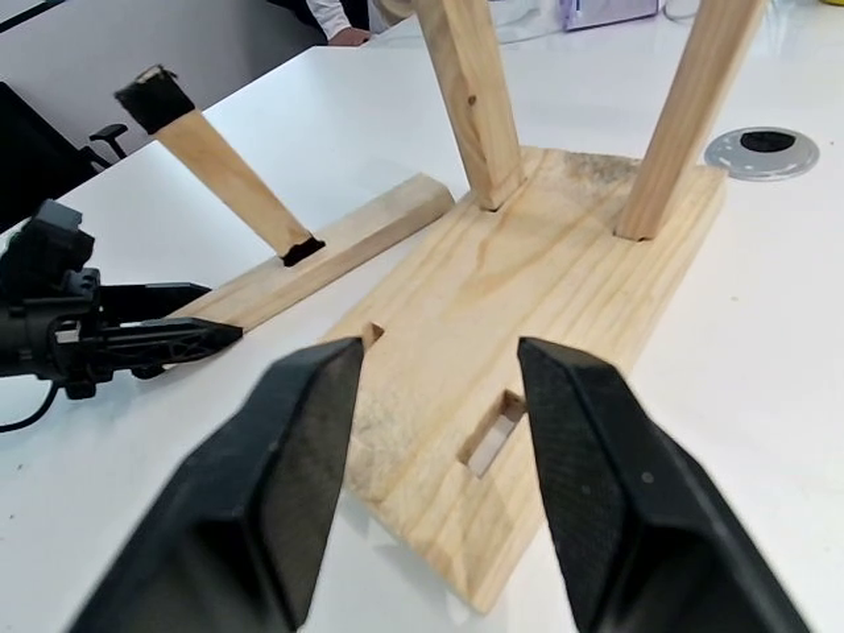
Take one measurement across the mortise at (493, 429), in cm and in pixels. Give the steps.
Actual span ≈ 3.5 cm
Edge pixels: (468, 467), (516, 396)
Span in the image = sqrt((516 - 468)^2 + (467 - 396)^2) = 86 px
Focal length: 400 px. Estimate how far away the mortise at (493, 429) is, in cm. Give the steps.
Distance from the camera = focal length * actual span / span in the image = 400 * 3.5 / 86 = 16.3 cm
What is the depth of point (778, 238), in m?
0.204
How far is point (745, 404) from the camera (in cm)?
15.8
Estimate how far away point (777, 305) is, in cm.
18.0
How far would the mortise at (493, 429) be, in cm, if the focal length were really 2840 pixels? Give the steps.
Distance from the camera = focal length * actual span / span in the image = 2840 * 3.5 / 86 = 115.6 cm
